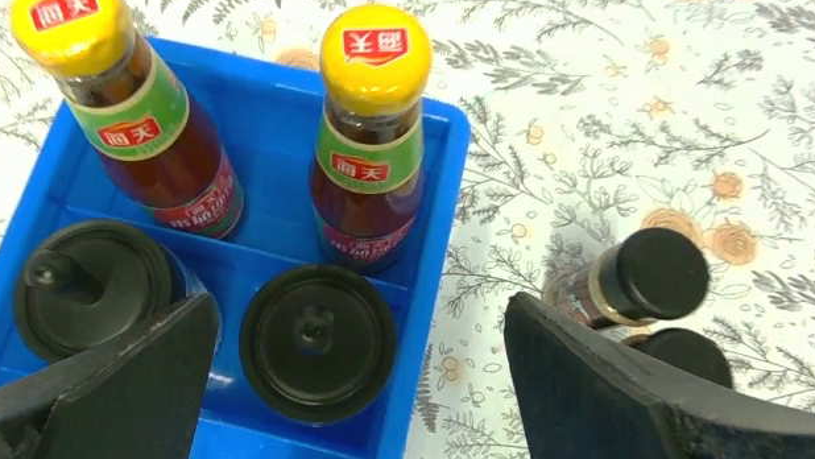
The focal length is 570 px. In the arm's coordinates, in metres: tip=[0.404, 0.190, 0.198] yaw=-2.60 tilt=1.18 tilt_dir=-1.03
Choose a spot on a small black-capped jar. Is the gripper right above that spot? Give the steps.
Small black-capped jar: pixel (640, 286)
Where the gripper would land: (356, 339)
Error right in the image ≈ 0.121 m
Error up in the image ≈ 0.024 m
Image right, in the arm's axes = (cos(yaw), sin(yaw)) = (cos(-2.60), sin(-2.60)) = (-0.857, -0.516)
Image up, in the arm's axes = (-sin(yaw), cos(yaw)) = (0.516, -0.857)
Move = error right × image right + error up × image up = 0.121 × (-0.857, -0.516) + 0.024 × (0.516, -0.857) = (-0.091, -0.083) m
Target = tip + move = (0.404, 0.190) + (-0.091, -0.083) = (0.313, 0.107) m
Distance to move = √((-0.091)² + (-0.083)²) = 0.123 m
Lined up (within 0.02 m)? 0.123 ≥ 0.02, so no
